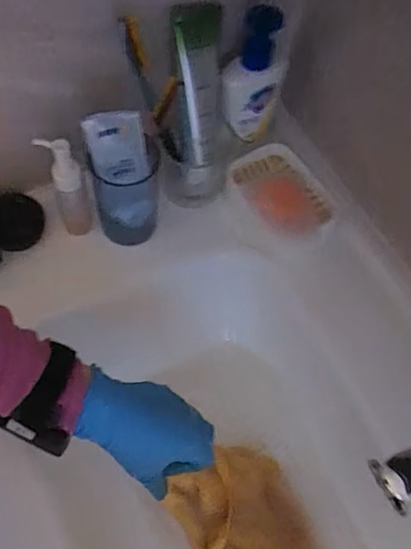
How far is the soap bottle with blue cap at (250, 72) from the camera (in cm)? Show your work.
Edge pixels: (276, 5), (237, 137)
Actual size ≈ 14.5 cm
Apparent size = sqrt((276 - 237)^2 + (137 - 5)^2) = 138 px
Focal length ≈ 510 px
Distance from the camera = focal length * actual size / apparent size = 510 * 14.5 / 138 = 53.6 cm
